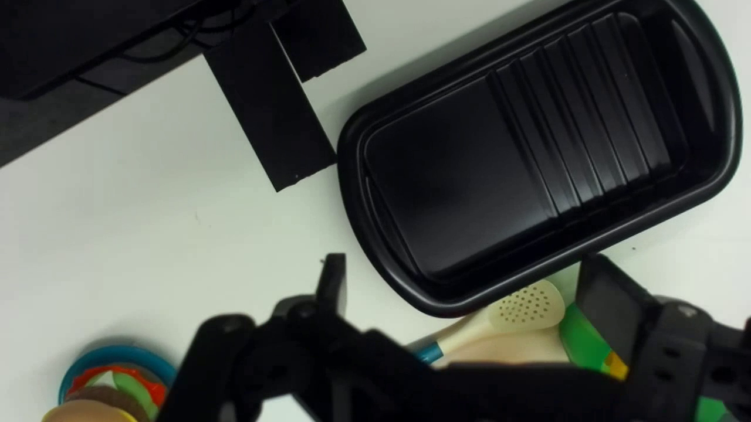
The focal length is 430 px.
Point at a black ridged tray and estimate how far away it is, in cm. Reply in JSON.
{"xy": [457, 181], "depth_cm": 30.1}
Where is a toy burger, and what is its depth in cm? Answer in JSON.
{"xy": [108, 392], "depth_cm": 28.2}
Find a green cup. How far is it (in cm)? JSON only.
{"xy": [583, 337], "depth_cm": 28.1}
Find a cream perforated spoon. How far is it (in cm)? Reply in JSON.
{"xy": [527, 305], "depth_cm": 31.5}
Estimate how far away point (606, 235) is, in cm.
28.5
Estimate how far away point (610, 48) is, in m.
0.289
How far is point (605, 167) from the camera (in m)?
0.302
